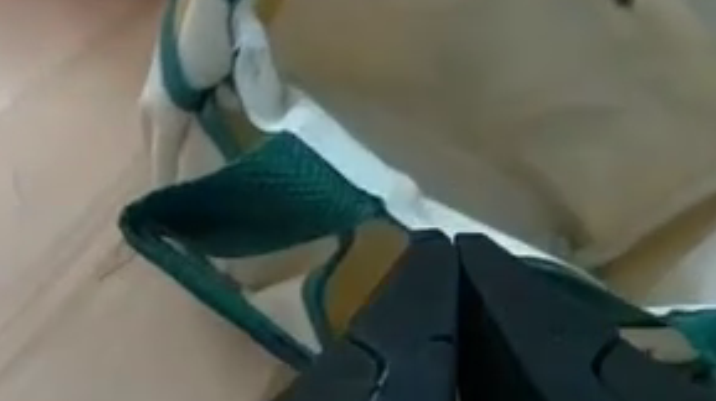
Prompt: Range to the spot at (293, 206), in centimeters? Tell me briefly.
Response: The camera sees the spot at (293, 206) at a depth of 16.6 cm.

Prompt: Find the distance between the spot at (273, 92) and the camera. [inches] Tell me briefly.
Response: The estimated depth of the spot at (273, 92) from the camera is 7.3 in.

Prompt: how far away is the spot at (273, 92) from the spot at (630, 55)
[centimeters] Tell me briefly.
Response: From the spot at (630, 55) to the spot at (273, 92) it is 14.1 cm.

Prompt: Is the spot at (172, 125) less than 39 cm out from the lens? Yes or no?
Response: Yes

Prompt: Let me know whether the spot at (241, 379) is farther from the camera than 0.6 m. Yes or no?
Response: No

